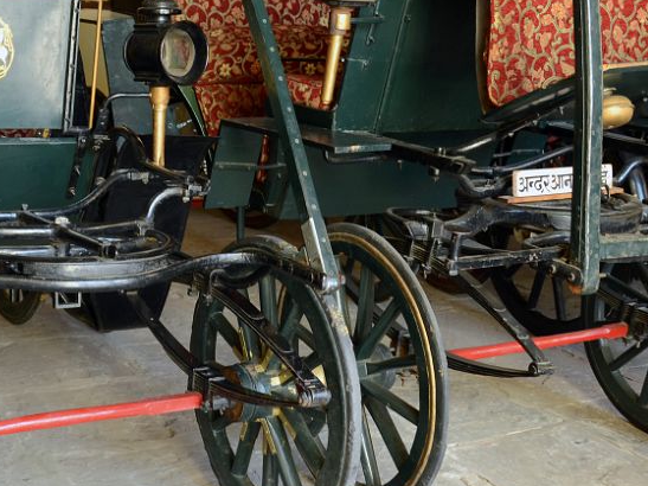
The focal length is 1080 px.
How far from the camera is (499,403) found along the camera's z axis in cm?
366

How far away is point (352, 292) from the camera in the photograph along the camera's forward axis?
310 centimetres

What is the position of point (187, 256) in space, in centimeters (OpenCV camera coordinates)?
(-32, 3, 250)

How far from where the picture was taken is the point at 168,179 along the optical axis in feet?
8.73

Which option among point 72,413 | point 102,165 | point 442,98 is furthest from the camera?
point 442,98

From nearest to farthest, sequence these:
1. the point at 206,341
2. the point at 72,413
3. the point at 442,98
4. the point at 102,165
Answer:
the point at 72,413 → the point at 206,341 → the point at 102,165 → the point at 442,98

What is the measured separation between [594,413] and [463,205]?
30.6 inches

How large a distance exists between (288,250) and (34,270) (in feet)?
1.90

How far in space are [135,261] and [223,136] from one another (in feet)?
5.51

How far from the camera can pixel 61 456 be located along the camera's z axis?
2991mm

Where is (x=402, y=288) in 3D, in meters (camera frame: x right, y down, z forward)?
(0.18, 0.10, 2.57)

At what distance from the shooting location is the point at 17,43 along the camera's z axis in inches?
127

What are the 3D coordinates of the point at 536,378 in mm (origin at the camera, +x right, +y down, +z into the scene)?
(732, 473, 3973)

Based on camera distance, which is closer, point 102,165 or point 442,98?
point 102,165

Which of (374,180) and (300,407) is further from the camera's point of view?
(374,180)

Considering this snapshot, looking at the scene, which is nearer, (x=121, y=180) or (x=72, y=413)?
(x=72, y=413)

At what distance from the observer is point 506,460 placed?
3.23 meters

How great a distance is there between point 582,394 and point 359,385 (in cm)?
168

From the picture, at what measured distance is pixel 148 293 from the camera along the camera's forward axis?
11.8ft

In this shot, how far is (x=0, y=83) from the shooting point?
3.23 meters

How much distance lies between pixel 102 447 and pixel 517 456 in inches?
47.0

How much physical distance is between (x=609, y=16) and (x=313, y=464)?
6.70 feet

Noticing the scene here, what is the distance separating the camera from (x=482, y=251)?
10.3ft
